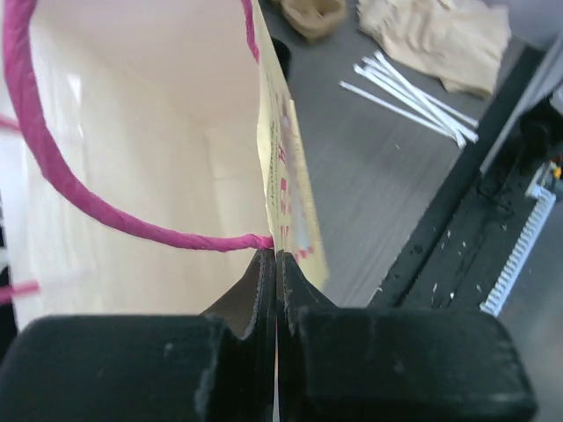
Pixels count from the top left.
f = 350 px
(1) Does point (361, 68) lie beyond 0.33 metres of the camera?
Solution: yes
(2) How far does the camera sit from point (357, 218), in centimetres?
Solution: approx. 57.1 centimetres
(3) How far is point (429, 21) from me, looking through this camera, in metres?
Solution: approx. 0.654 metres
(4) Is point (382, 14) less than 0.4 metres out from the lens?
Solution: no
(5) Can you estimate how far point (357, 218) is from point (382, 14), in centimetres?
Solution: approx. 41.2 centimetres
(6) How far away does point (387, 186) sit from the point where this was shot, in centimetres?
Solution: approx. 58.8 centimetres
